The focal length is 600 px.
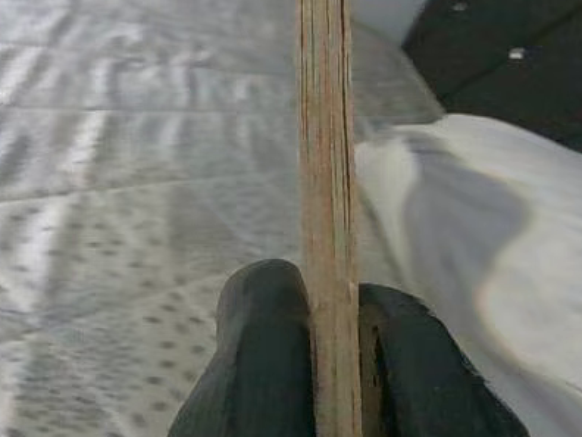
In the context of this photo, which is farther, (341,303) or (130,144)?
(130,144)

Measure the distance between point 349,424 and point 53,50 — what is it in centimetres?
58.4

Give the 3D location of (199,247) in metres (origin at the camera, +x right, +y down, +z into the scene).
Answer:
(-0.068, 0.022, 0.444)

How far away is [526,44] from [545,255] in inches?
26.64

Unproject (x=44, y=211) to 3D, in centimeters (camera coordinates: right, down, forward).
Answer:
(-16.1, -0.5, 39.1)

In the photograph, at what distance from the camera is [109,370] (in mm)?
314

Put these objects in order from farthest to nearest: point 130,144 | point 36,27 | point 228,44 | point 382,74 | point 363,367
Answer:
1. point 382,74
2. point 228,44
3. point 36,27
4. point 130,144
5. point 363,367

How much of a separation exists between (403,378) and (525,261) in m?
0.39

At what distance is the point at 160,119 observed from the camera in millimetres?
577

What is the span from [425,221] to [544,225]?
11.4 cm

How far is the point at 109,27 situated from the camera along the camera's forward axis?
689mm

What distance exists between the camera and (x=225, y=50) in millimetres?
823

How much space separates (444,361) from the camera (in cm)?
7.0

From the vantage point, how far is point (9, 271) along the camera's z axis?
13.16 inches

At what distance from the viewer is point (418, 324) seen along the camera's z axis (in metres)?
0.08

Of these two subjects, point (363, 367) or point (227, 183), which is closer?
point (363, 367)

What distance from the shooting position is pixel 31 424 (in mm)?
268

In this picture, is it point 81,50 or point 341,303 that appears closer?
point 341,303

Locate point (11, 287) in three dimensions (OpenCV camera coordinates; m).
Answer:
(-0.154, 0.038, 0.326)

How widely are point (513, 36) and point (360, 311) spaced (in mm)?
1066

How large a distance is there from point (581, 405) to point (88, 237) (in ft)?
1.05

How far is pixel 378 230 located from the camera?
24.51 inches

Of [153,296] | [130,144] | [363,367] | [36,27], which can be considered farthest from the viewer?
[36,27]
